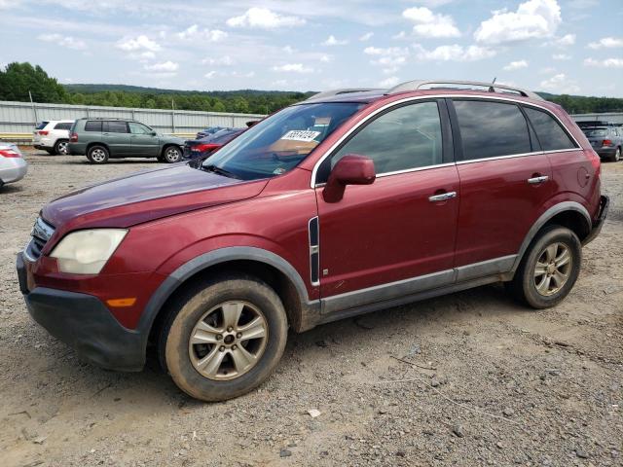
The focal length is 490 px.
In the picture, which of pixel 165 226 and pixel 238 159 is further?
pixel 238 159

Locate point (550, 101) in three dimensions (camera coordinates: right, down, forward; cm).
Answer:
(209, -116, 430)

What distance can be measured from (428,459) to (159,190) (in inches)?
82.4

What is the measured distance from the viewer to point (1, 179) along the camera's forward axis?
9.98 m

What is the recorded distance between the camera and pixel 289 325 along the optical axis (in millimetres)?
3240

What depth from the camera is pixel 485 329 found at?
3846mm

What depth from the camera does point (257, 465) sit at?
93.0 inches

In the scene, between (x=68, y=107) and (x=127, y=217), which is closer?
(x=127, y=217)

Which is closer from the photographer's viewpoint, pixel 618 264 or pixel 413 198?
pixel 413 198

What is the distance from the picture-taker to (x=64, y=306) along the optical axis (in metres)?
2.51

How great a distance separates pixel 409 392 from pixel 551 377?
0.96 meters

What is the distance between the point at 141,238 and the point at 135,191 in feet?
1.94

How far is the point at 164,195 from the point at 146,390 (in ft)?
3.98

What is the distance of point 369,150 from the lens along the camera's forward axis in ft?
10.6

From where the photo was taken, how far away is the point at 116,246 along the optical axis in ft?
8.20

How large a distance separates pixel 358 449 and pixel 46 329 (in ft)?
5.84

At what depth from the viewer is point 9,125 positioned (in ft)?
91.2

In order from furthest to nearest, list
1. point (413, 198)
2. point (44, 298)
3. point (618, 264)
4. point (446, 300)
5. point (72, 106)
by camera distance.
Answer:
point (72, 106) > point (618, 264) > point (446, 300) > point (413, 198) > point (44, 298)

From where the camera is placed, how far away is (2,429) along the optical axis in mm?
2619

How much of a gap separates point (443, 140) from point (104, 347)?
2.56m

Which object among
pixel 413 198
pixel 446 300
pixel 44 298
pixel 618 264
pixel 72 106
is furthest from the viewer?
pixel 72 106

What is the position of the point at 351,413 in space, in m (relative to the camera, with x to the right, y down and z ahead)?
(0.23, 1.01, 2.76)

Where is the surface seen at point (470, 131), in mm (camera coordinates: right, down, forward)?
(1176, -752, 3631)
